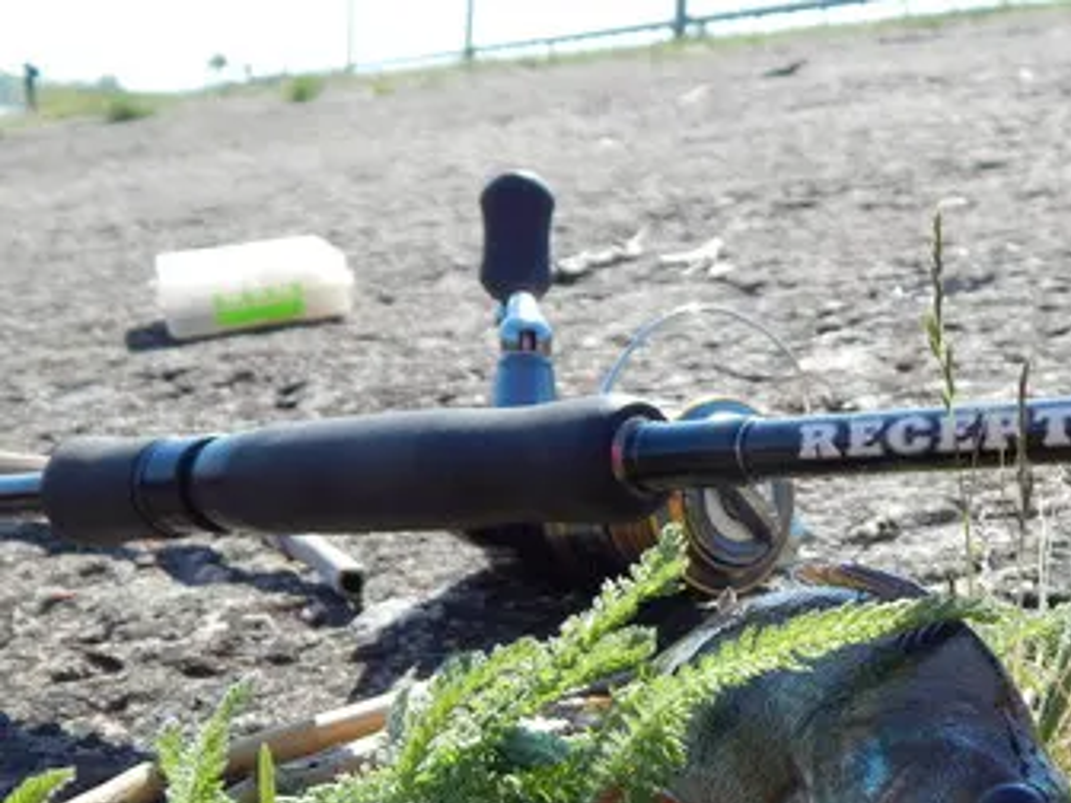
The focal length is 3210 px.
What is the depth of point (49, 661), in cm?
87.8
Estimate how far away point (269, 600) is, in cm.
92.1
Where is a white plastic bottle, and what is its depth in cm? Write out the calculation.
Pixel: (253, 285)
Endpoints: (160, 294), (352, 275)
Apparent span = √((352 − 160)² + (294 − 275)²) = 193 px
Real span ≈ 7.8 cm
Depth = focal length × real span ÷ apparent span = 3210 × 7.8 ÷ 193 = 129.7 cm
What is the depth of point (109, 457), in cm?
83.8
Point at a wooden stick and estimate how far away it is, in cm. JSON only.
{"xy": [154, 782], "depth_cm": 72.1}
